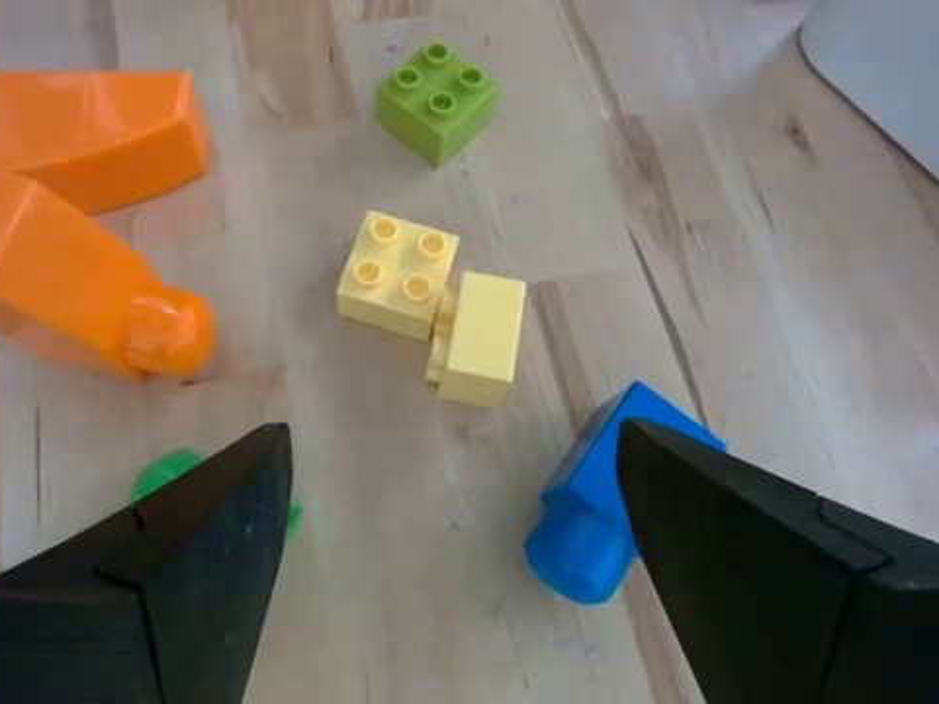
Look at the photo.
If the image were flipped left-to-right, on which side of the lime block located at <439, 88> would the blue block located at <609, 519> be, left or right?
left
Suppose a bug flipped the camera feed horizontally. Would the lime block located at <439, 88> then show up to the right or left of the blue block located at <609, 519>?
right
